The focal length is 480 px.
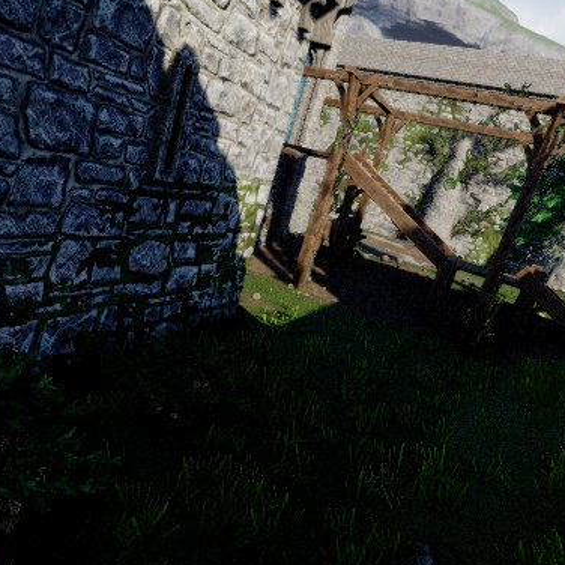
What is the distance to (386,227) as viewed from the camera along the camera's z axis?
45.2m

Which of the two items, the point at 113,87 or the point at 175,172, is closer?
the point at 113,87

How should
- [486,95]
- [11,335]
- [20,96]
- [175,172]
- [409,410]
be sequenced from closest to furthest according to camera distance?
[20,96], [11,335], [175,172], [409,410], [486,95]

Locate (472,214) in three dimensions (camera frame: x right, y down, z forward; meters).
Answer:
(15.27, -5.62, 42.12)

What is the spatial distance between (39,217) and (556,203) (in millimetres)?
22034

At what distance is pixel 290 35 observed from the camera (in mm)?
10850

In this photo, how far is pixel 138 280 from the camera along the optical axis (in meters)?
8.90

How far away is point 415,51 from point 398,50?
140cm

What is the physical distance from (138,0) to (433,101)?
40408mm

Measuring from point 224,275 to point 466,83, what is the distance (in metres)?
36.9

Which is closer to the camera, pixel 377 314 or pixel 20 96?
pixel 20 96

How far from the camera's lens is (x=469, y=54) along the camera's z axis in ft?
134

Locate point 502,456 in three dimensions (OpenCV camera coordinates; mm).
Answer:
(3629, 2937, 8688)

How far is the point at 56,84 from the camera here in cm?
592

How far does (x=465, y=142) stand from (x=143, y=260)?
3902 centimetres

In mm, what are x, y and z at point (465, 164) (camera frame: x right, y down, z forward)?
(14570, -9660, 41805)

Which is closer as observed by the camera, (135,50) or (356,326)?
(135,50)

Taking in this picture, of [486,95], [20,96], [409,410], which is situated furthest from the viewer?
[486,95]

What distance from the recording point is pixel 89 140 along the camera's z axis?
6.71 m

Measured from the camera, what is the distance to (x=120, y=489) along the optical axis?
18.2 ft

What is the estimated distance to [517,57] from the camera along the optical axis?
39703 mm

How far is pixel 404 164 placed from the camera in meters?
44.0

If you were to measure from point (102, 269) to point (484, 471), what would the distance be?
22.5 feet
